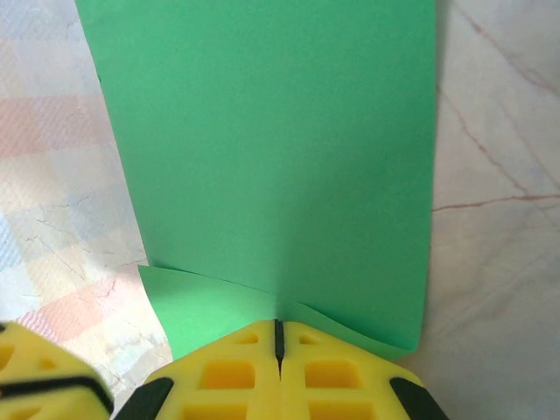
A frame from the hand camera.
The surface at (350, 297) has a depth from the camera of 8 centimeters.
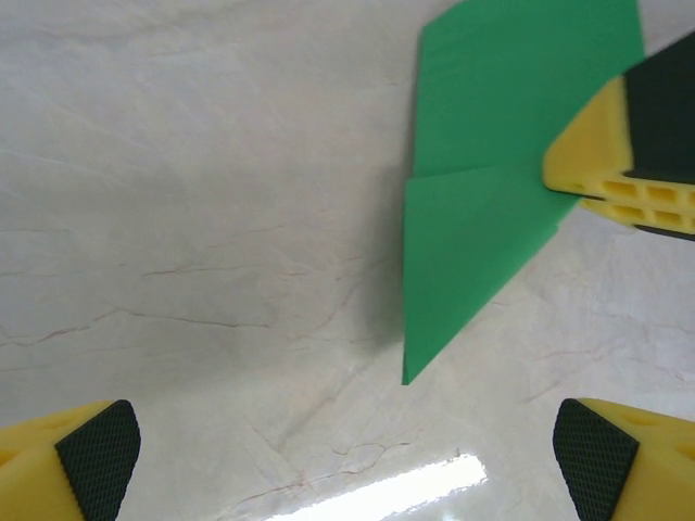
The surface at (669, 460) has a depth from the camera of 6 centimeters.
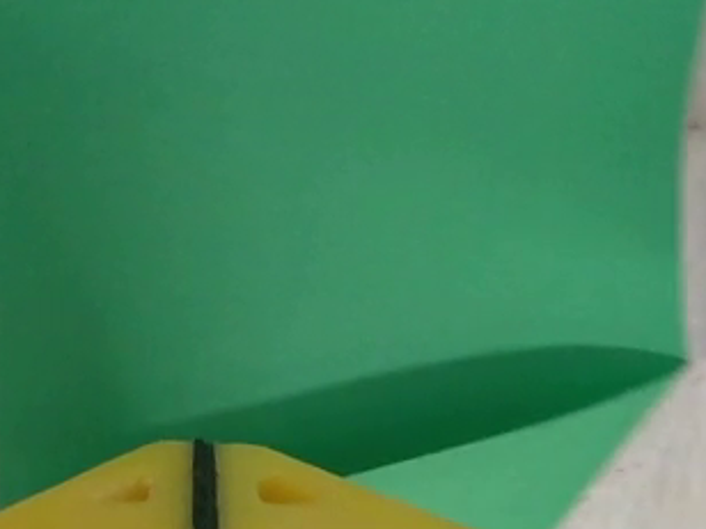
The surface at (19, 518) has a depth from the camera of 7 centimeters.
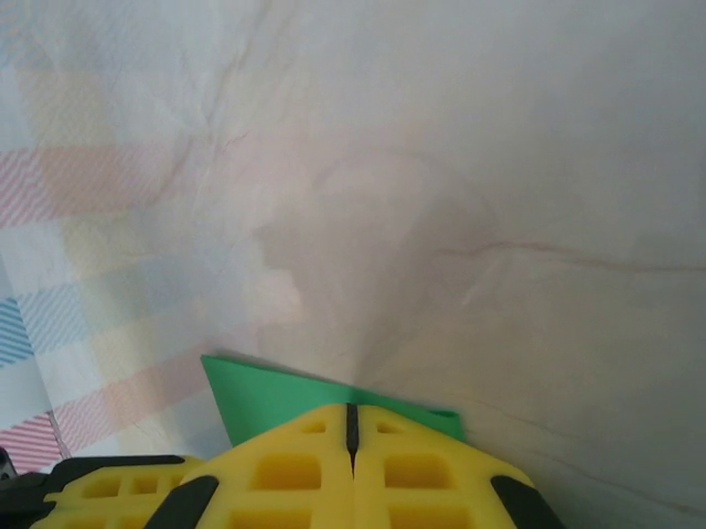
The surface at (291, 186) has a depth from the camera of 9 centimeters.
